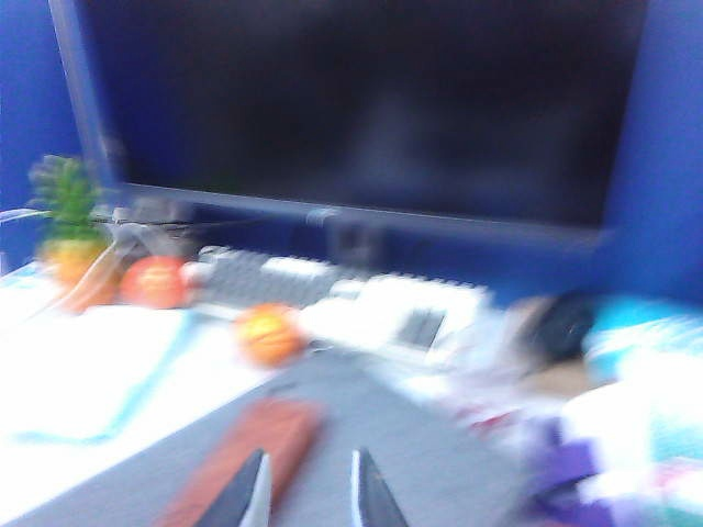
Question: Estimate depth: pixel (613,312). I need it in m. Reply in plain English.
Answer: The distance from the camera to pixel (613,312) is 0.575 metres.

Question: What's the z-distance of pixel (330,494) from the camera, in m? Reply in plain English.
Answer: Pixel (330,494) is at a depth of 0.397 metres.

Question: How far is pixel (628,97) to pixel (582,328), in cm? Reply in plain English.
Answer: Measured point to point, pixel (628,97) and pixel (582,328) are 24.2 centimetres apart.

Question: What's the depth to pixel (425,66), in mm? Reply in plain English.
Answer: The estimated depth of pixel (425,66) from the camera is 496 millimetres.

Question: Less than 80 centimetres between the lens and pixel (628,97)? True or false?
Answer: true

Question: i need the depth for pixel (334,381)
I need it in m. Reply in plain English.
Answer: The range from the camera to pixel (334,381) is 0.533 metres.

